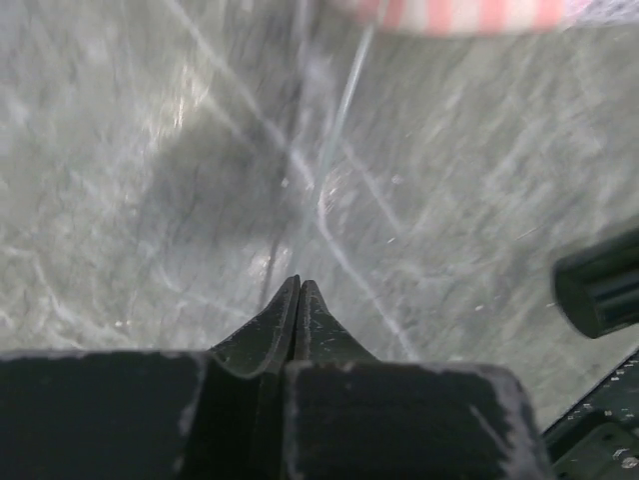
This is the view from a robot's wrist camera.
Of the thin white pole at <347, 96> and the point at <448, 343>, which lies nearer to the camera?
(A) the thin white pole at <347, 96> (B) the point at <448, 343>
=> A
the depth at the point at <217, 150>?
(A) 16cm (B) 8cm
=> A
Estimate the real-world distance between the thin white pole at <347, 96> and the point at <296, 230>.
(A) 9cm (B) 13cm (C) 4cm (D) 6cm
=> D
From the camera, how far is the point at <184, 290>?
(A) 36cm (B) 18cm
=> B
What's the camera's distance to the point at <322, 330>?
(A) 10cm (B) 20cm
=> A
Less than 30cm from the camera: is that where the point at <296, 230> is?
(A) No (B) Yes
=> B
